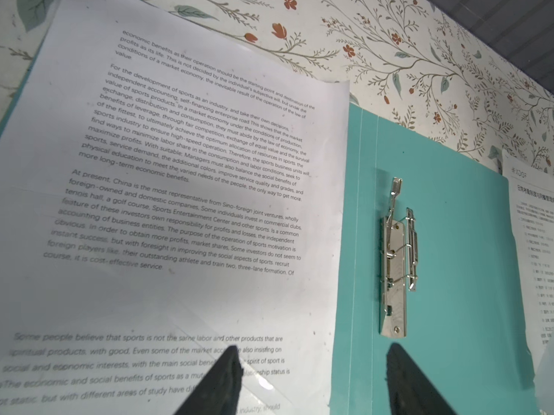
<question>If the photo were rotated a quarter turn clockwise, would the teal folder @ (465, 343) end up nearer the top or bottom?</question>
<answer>Bottom</answer>
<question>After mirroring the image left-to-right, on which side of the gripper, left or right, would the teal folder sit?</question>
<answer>Left</answer>
